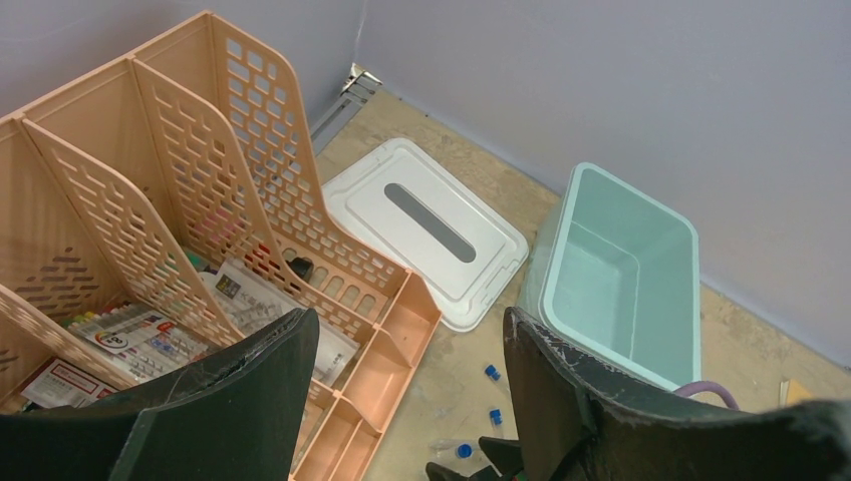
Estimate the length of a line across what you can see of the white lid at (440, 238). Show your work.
Real size ≈ 28.8 cm
Opposite edges: (358, 161), (498, 293)
Apparent size = sqrt((498 - 358)^2 + (293 - 161)^2) = 192 px
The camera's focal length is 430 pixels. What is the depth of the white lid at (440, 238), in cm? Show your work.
Depth = focal length * real size / apparent size = 430 * 28.8 / 192 = 64.5 cm
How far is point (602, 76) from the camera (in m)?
0.62
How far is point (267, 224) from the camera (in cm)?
39.0
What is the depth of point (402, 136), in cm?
73.2
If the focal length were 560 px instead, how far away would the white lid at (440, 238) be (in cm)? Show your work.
Depth = focal length * real size / apparent size = 560 * 28.8 / 192 = 84.0 cm
